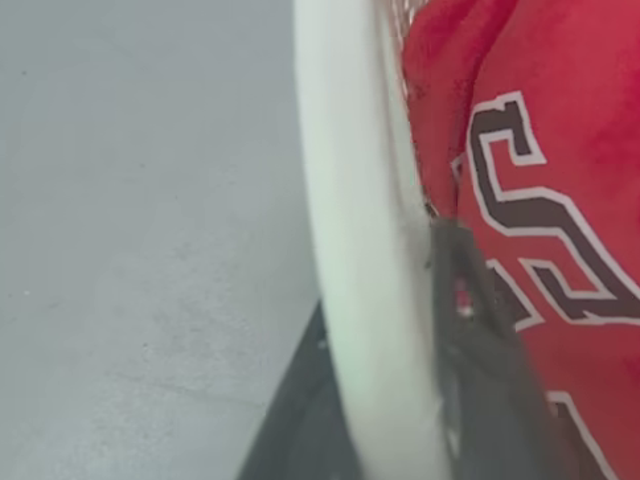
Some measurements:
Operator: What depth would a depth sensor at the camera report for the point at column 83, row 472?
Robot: 27.0 centimeters
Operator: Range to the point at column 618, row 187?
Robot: 17.1 centimeters
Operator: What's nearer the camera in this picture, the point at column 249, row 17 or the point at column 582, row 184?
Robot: the point at column 582, row 184
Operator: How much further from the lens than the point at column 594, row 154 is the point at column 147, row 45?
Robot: 10.4 centimeters
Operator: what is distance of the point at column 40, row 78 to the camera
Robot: 28.4 centimeters
